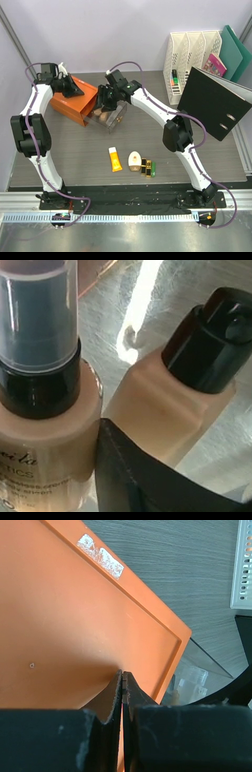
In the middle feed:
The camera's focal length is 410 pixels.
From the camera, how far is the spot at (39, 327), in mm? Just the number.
92
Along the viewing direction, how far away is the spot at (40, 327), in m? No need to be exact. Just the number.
0.09
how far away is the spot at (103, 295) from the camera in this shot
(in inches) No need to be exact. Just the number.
10
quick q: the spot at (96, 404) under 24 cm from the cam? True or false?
true
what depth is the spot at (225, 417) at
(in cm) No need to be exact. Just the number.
25
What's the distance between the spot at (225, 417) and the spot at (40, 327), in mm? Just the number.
181
